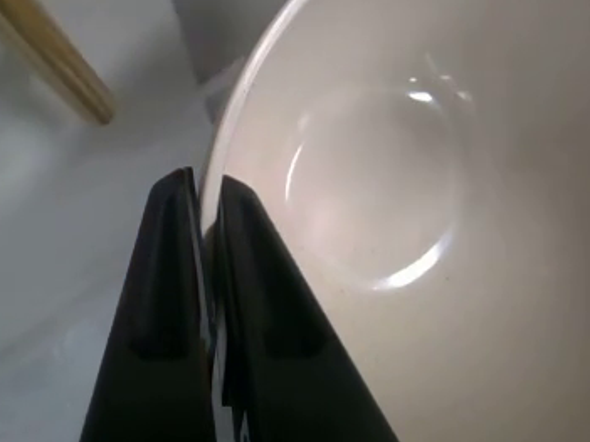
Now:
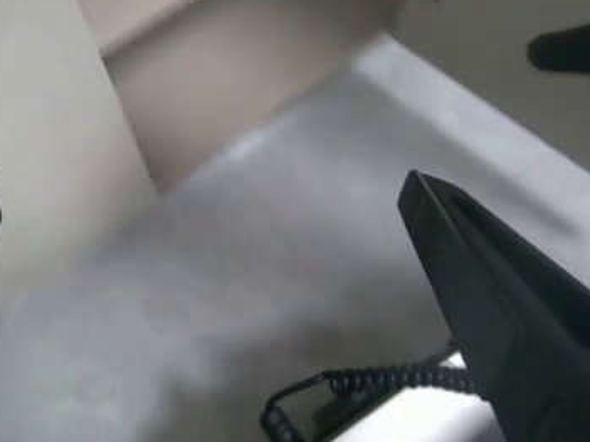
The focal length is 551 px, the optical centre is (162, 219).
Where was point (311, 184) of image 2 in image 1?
hidden
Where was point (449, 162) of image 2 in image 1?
hidden
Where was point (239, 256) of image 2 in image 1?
hidden
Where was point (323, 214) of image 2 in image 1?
hidden
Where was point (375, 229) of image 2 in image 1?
hidden
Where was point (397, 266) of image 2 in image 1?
hidden
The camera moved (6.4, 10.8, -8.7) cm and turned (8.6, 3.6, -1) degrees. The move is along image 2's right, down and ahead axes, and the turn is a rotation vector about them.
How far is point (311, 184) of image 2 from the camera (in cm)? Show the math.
Same point in image 1: hidden, so can't triangulate
Depth by eye ≈ 77.9 cm
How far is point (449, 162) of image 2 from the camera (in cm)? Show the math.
Same point in image 1: hidden, so can't triangulate
Depth by eye ≈ 77.5 cm
